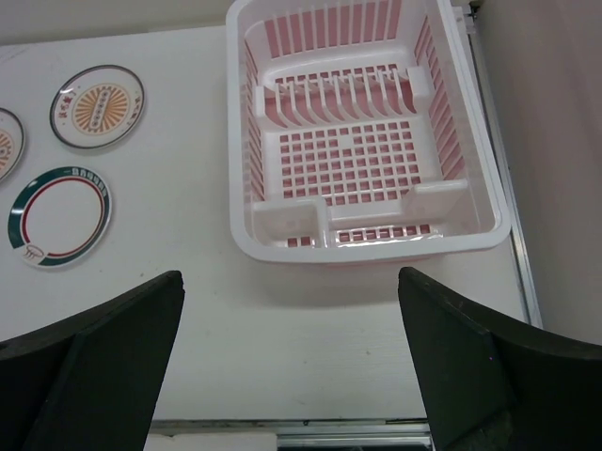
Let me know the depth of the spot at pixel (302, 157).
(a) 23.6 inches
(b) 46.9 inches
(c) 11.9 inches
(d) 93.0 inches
a
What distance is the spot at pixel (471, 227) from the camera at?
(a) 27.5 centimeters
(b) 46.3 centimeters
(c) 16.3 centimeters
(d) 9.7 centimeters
b
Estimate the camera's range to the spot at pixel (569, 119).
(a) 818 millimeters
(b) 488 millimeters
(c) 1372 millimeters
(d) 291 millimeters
b
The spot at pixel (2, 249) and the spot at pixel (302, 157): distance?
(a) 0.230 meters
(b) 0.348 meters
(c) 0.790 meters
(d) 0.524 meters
d
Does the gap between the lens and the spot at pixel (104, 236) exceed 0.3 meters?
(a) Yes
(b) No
a
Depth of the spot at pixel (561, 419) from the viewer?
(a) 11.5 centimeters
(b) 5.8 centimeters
b
